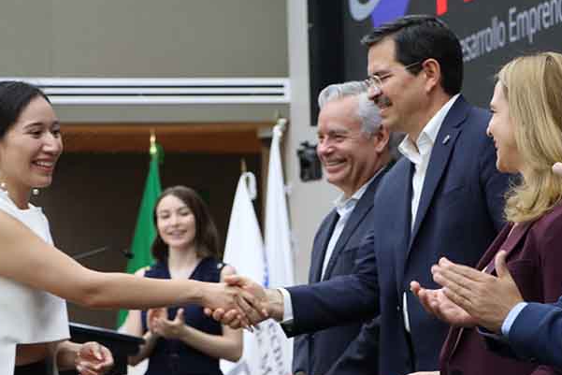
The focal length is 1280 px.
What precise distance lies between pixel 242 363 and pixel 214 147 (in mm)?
4074

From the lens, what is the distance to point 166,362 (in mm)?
5891

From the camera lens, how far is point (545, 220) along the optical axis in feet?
8.62

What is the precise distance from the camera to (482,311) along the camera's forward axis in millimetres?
2307

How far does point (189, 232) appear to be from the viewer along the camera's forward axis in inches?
244

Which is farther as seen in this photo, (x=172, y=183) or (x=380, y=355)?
(x=172, y=183)

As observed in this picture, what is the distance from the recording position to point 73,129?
9122 millimetres

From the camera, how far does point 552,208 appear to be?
2.65 m

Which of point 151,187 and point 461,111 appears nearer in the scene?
point 461,111

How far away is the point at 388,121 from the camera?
139 inches

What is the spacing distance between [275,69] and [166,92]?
0.79m

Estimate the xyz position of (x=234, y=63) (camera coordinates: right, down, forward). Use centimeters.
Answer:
(-33, -87, 904)

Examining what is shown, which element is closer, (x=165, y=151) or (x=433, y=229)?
(x=433, y=229)

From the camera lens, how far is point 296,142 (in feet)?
29.3

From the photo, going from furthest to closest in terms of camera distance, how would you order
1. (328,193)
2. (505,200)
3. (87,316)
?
(87,316), (328,193), (505,200)

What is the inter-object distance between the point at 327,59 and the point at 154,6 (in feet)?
7.55

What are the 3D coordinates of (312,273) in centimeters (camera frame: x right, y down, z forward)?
(10, 28, 419)

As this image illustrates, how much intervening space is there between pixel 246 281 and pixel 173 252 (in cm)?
253

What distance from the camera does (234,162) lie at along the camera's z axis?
11594 mm

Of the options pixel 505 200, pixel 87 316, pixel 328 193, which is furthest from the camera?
pixel 87 316

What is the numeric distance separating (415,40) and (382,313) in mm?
768

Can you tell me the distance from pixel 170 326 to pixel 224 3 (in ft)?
12.6

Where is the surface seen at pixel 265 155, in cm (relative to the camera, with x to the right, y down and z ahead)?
(-12, -24, 969)
